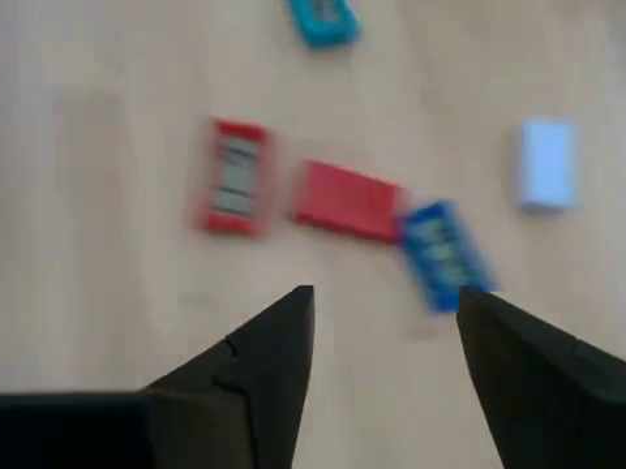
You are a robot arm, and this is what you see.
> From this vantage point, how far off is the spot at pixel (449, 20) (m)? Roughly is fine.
0.30 m.
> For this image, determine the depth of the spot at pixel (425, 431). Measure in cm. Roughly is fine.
23 cm.
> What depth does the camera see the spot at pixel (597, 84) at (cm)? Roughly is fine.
31 cm.
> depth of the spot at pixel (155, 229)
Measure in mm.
235 mm.
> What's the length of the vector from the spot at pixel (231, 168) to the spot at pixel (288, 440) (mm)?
183 mm.
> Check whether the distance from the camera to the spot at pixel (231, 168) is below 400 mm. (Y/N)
Y.
